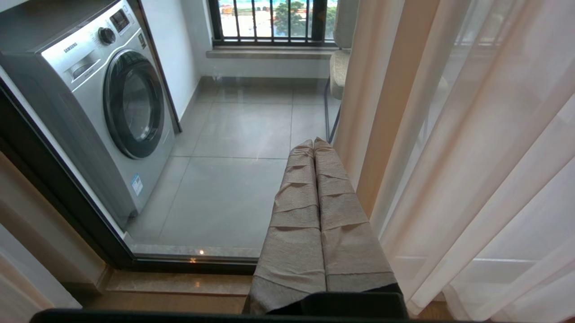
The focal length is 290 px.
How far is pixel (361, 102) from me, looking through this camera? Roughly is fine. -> 42cm
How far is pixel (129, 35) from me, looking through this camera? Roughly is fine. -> 118cm
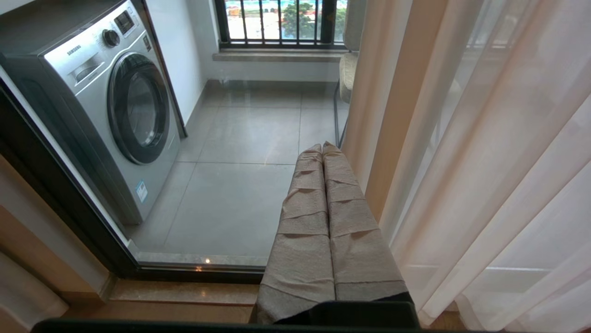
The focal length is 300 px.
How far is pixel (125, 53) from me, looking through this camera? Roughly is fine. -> 112cm
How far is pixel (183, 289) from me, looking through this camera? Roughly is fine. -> 115cm
